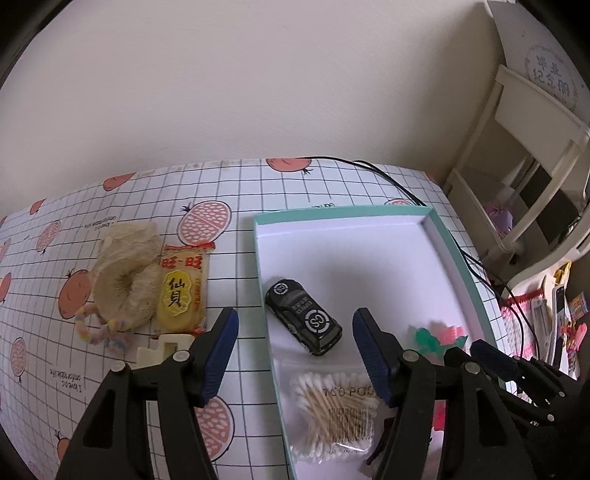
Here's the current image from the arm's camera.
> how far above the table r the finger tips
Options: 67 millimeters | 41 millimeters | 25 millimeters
67 millimeters
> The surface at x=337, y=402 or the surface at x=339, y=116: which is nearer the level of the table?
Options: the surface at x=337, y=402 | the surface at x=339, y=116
the surface at x=337, y=402
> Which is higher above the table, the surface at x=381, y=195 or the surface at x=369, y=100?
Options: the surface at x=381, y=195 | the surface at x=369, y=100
the surface at x=369, y=100
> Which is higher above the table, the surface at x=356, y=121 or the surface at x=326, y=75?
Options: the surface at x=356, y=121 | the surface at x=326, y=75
the surface at x=326, y=75
